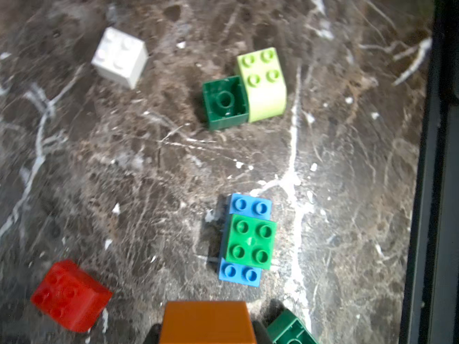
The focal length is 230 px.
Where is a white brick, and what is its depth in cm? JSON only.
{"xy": [120, 56], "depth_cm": 18.9}
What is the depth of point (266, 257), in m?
0.159
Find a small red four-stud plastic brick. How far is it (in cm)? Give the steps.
Position in the image: (70, 295)
Edges: (44, 277), (98, 316)
Size in pixels = √((98 - 44)² + (316 - 277)²) = 67 px
Actual size ≈ 4.9 cm
Distance from the camera = focal length × actual size / size in pixels = 230 × 4.9 / 67 = 16.8 cm
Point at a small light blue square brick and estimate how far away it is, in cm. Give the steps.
Position in the image: (238, 273)
Edges: (219, 268), (260, 277)
Size in pixels = √((260 - 219)² + (277 - 268)²) = 42 px
Actual size ≈ 3.1 cm
Distance from the camera = focal length × actual size / size in pixels = 230 × 3.1 / 42 = 17.0 cm
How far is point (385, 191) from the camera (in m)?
0.206
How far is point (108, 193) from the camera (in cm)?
20.1
